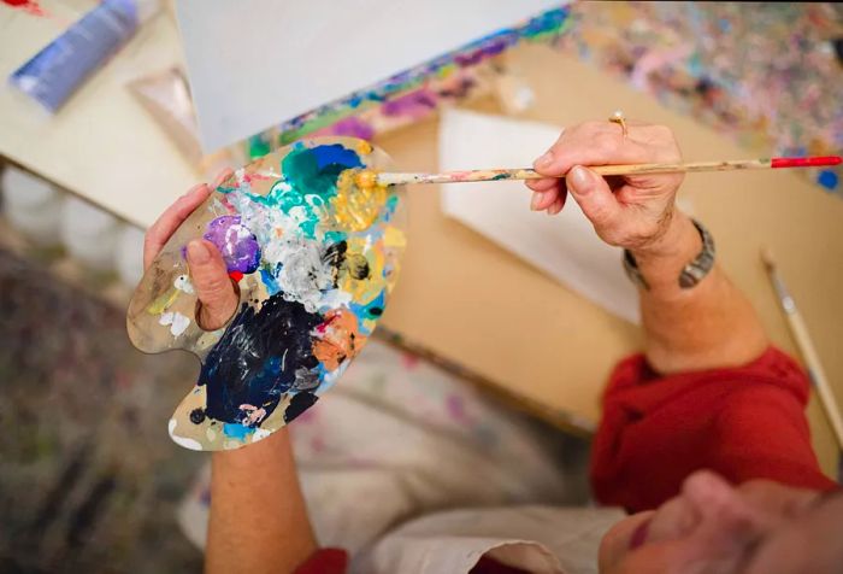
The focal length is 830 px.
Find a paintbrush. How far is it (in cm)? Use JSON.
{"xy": [603, 170], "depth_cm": 47.7}
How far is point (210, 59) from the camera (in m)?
0.560
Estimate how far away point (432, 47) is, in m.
0.599
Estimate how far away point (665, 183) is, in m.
0.497
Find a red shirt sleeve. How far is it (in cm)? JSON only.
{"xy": [702, 429], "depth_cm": 56.6}
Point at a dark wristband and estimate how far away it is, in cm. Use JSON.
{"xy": [688, 270], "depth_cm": 56.0}
